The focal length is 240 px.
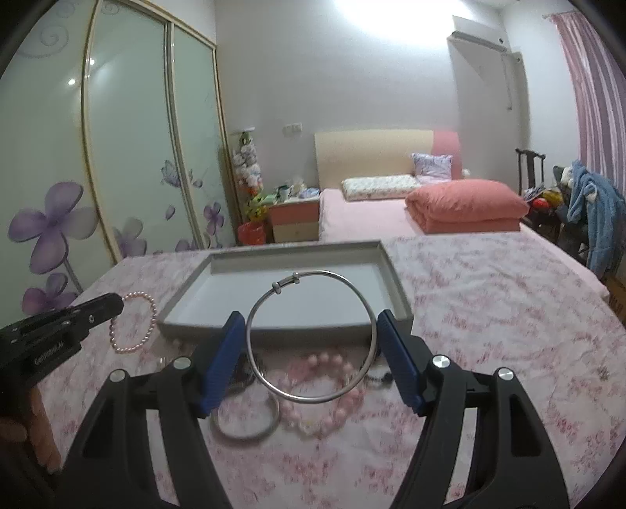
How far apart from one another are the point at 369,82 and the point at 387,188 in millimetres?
1125

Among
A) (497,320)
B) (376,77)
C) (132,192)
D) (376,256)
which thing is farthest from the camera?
(376,77)

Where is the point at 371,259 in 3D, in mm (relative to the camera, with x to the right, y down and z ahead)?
(105, 7, 415)

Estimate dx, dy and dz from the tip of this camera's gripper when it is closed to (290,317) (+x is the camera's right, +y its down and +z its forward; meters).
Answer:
(-0.030, 0.046, 0.184)

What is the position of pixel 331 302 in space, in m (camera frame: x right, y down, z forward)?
(0.028, 0.065, 0.330)

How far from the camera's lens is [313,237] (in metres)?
2.193

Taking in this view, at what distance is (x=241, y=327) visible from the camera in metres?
0.108

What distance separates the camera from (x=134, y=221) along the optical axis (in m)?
1.028

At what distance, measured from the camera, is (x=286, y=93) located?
193.9 centimetres

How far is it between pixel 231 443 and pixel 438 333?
251 mm

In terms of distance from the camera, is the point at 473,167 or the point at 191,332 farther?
the point at 473,167

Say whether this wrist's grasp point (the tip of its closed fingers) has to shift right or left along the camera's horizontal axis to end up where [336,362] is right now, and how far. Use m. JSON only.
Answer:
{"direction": "right", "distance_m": 0.024}

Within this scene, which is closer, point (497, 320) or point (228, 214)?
point (497, 320)

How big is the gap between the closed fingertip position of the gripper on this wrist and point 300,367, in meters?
0.128

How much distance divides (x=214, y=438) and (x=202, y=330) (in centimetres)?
13.4

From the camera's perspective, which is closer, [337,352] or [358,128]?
[337,352]

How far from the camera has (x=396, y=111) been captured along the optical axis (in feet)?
6.375

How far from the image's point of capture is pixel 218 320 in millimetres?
318

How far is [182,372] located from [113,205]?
126.3cm

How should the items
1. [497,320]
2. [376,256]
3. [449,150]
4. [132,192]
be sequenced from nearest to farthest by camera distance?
[497,320] < [376,256] < [132,192] < [449,150]

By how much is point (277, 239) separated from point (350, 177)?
916mm

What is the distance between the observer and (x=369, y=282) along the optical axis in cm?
36.3

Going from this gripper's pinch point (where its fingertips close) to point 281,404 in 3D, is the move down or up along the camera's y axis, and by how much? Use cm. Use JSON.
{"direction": "down", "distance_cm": 10.1}

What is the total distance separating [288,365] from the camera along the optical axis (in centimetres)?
23.8

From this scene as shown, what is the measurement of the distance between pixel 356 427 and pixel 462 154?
107.55 inches

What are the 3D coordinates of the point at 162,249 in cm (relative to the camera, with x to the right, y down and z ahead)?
(-92.3, -3.8, 128.5)

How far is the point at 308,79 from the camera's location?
1.866m
